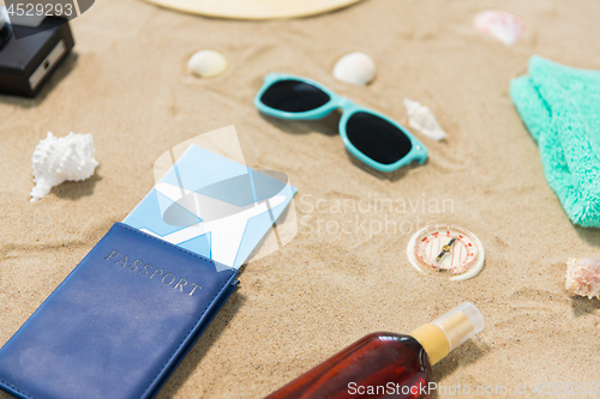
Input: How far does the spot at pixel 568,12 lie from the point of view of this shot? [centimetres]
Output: approximately 76cm
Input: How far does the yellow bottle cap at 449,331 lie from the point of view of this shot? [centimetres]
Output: approximately 49cm
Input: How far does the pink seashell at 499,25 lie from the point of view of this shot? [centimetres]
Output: approximately 74cm
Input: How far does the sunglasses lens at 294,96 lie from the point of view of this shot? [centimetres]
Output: approximately 65cm
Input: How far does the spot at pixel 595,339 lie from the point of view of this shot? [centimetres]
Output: approximately 52cm
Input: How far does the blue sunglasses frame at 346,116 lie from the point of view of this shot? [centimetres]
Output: approximately 64cm
